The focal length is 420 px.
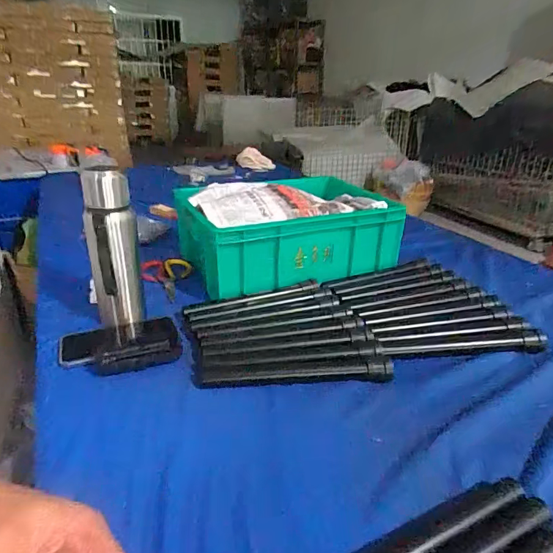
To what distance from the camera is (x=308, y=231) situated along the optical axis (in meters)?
0.744

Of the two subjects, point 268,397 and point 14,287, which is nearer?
point 268,397

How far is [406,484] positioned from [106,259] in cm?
49.7

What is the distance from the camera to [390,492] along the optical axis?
16.08 inches

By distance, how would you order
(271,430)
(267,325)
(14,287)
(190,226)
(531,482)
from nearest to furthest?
(531,482)
(271,430)
(267,325)
(190,226)
(14,287)

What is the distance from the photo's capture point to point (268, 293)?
0.728 metres

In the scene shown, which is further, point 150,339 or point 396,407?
point 150,339

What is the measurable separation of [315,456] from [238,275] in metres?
0.358

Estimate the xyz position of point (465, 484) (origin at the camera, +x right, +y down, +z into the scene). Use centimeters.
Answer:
(18.6, 20.4, 41.4)

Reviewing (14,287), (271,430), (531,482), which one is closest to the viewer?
(531,482)

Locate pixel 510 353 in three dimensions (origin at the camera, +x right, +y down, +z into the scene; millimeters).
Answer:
(334, 110, 601)

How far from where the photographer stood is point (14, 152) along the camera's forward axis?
1938mm

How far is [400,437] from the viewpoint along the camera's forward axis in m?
0.470

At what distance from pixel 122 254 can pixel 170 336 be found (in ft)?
0.474

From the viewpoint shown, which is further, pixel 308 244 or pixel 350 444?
pixel 308 244

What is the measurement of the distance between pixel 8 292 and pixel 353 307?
1.229 m

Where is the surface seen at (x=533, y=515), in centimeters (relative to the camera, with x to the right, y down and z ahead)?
(22.4, 20.9, 36.7)

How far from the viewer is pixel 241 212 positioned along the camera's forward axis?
72.7 cm

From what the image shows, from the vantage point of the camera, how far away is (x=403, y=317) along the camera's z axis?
679mm

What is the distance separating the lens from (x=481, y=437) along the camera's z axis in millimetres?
467

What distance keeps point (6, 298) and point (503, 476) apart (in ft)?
4.843

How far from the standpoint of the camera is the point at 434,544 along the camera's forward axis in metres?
0.344

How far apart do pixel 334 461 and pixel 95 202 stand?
0.465 meters
